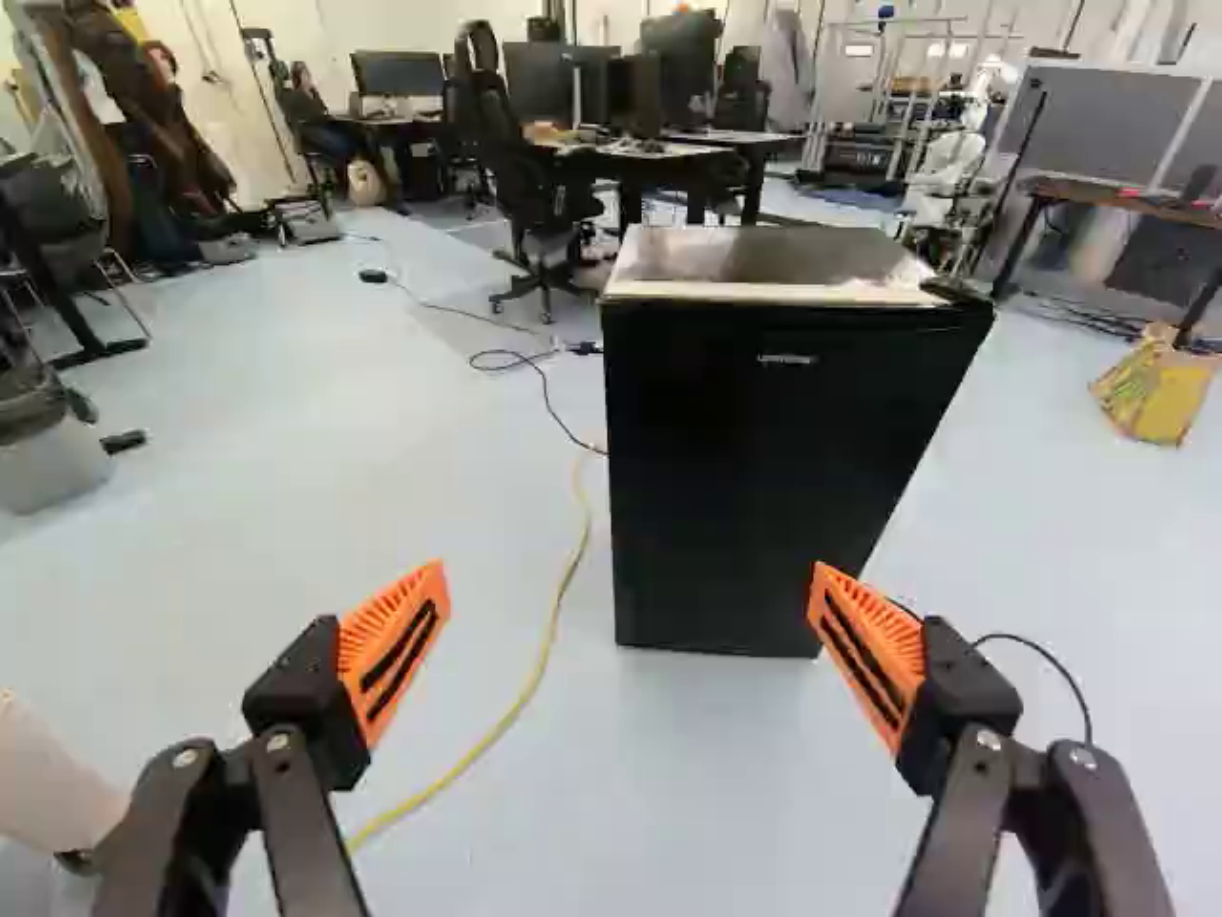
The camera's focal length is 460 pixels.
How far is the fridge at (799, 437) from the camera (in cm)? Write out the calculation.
Real size ≈ 44.8 cm
Edge pixels: (608, 427), (927, 445)
Size in the image = √((927 - 608)² + (445 - 427)²) = 320 px
Distance from the camera = focal length · real size / size in the image = 460 · 44.8 / 320 = 64.4 cm
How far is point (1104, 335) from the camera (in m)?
2.477
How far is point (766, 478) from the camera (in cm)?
69.5
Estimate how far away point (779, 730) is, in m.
0.908
